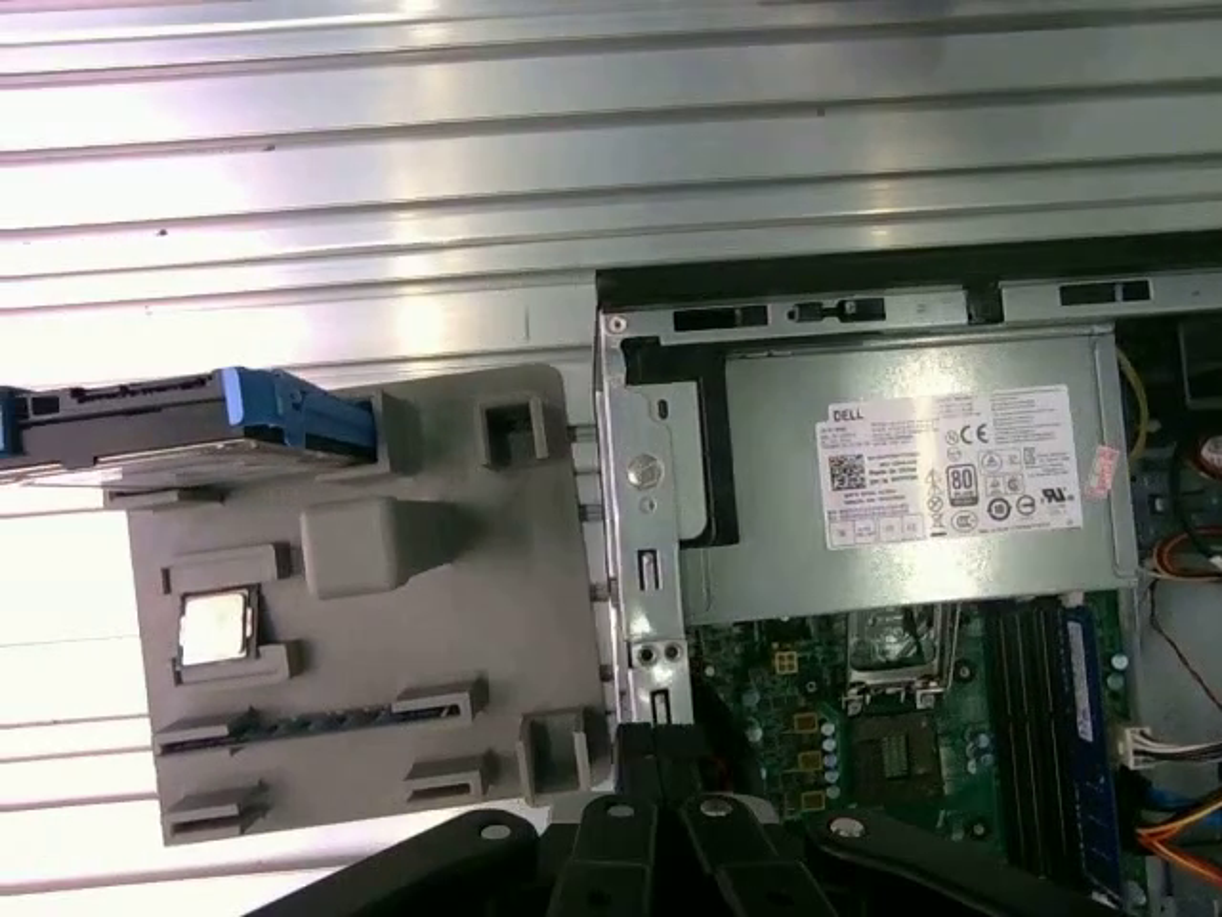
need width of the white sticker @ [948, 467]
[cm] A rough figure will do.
Roughly 4 centimetres.

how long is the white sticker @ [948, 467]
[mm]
Maybe 77 millimetres.

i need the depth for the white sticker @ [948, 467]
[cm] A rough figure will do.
Its depth is about 22 centimetres.

